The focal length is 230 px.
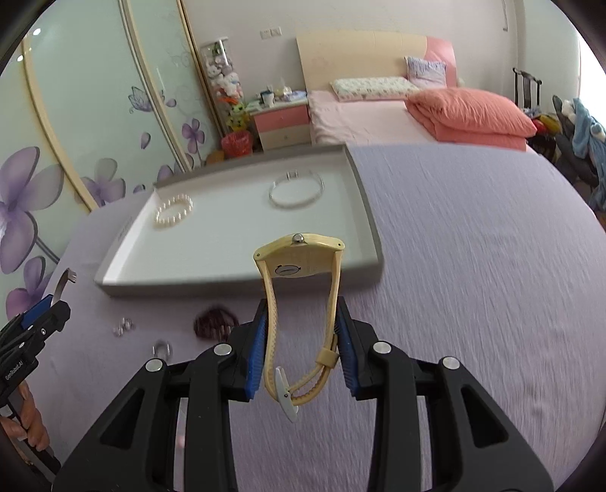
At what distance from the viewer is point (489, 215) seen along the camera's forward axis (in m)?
0.212

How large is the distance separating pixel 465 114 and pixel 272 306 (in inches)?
47.93

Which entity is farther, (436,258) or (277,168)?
(277,168)

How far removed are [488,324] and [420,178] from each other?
0.679 feet

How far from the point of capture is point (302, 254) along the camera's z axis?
0.388ft

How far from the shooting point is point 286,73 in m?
1.655

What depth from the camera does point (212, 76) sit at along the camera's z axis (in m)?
1.454

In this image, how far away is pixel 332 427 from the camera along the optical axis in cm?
12.0

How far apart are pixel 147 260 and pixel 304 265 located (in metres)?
0.241

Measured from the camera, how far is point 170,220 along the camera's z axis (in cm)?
29.0

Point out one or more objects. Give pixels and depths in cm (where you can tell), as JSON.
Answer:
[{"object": "grey-rimmed white tray", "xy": [373, 227], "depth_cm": 19.0}, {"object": "dark red bead bracelet", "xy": [214, 326]}, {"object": "thin silver bangle", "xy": [296, 189]}, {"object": "small ring", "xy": [162, 348]}, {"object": "pale yellow wristwatch", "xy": [299, 257], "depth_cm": 12.0}, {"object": "pearl bracelet", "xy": [173, 216]}]

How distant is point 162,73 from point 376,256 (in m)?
1.757

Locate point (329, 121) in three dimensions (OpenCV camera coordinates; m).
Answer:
(0.159, -0.723, 1.222)

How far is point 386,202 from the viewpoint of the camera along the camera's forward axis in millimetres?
252

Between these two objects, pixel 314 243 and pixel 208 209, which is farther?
pixel 208 209

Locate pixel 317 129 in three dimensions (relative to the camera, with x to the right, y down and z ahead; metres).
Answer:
(0.085, -0.670, 1.227)

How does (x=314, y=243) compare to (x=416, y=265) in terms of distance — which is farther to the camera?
(x=416, y=265)

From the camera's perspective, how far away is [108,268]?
0.230 meters
